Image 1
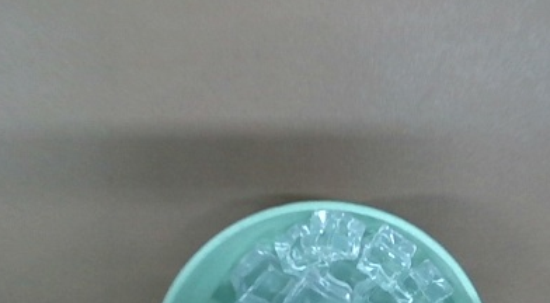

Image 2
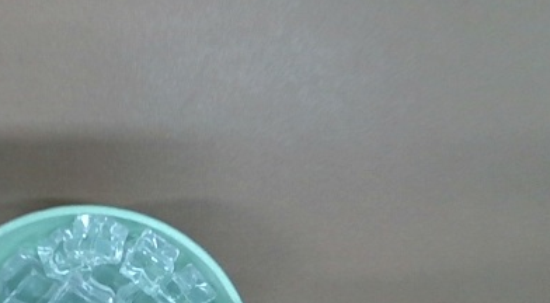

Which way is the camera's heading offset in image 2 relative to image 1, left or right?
right

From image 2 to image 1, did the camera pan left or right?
left

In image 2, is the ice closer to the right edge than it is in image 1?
no

